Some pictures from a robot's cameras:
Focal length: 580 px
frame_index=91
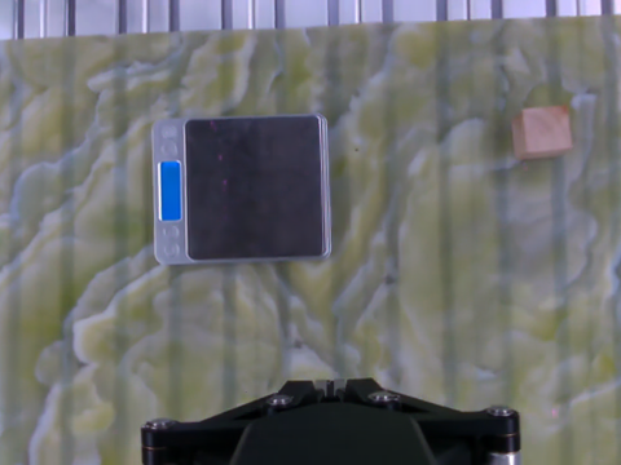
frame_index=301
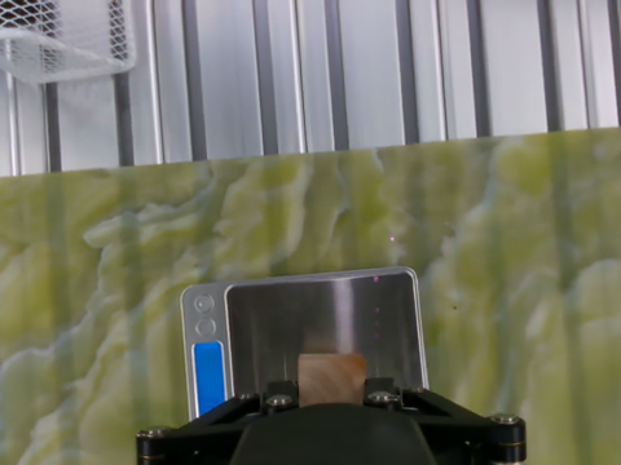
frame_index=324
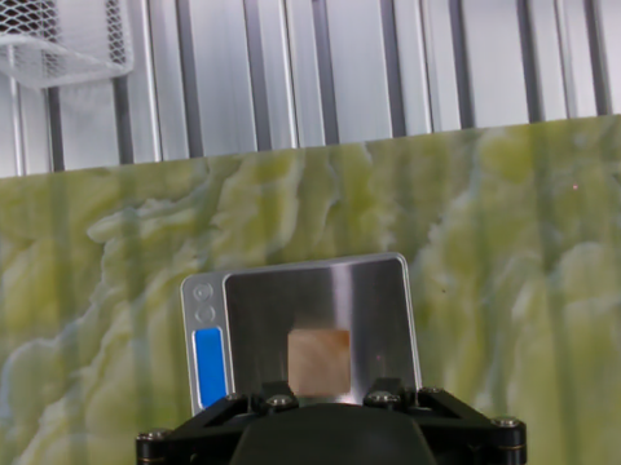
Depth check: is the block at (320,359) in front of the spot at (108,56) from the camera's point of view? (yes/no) Yes
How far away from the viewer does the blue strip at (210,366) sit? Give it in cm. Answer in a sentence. The blue strip at (210,366) appears at a camera distance of 32.5 cm.
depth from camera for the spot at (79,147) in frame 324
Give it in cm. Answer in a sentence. The spot at (79,147) in frame 324 has a depth from the camera of 34.8 cm.
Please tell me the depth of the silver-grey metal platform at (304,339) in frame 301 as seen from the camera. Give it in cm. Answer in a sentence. The depth of the silver-grey metal platform at (304,339) in frame 301 is 30.7 cm.
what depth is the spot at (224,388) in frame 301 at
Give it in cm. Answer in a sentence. The scene depth at the spot at (224,388) in frame 301 is 31.0 cm.
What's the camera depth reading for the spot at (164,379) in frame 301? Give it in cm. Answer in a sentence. The estimated depth of the spot at (164,379) in frame 301 from the camera is 32.4 cm.
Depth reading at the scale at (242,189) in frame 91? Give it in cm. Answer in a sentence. The range from the camera to the scale at (242,189) in frame 91 is 42.1 cm.
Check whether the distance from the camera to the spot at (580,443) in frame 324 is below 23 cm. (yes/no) No
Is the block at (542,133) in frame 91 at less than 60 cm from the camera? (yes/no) Yes
